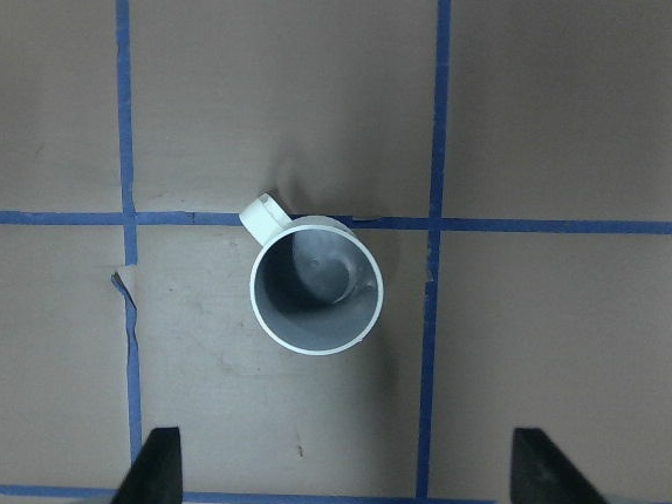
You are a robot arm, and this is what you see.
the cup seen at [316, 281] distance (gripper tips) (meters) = 0.275
